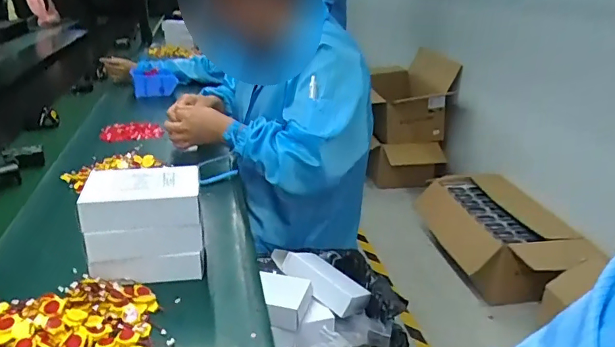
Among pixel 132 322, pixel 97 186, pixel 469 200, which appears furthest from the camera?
pixel 469 200

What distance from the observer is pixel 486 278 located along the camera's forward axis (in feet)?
5.595

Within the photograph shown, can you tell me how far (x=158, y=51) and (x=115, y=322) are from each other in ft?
6.943

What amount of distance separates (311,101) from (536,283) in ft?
4.103

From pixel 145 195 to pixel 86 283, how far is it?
0.121 meters

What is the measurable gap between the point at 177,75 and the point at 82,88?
0.326 m

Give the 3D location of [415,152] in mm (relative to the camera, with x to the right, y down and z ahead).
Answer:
(557, -110, 2385)

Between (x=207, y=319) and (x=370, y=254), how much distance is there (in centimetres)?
151.9

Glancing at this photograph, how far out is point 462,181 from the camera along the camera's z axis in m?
2.027

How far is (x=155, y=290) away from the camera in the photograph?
0.580m

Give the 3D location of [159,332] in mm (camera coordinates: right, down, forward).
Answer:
(-164, 175, 513)

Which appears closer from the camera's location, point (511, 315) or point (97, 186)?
point (97, 186)

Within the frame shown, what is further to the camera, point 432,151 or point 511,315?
point 432,151

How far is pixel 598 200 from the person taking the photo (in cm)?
145.1

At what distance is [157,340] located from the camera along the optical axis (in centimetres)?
49.7

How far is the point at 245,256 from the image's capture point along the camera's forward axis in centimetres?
66.3

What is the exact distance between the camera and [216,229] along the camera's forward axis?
2.449 feet

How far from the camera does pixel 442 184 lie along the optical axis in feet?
6.716

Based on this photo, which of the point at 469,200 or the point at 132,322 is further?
the point at 469,200

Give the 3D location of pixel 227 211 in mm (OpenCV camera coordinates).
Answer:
(-136, 64, 787)

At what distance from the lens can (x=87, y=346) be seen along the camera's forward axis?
1.566 ft

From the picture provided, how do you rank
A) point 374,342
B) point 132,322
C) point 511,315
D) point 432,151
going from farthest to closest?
point 432,151, point 511,315, point 374,342, point 132,322

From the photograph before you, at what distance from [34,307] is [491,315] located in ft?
4.906
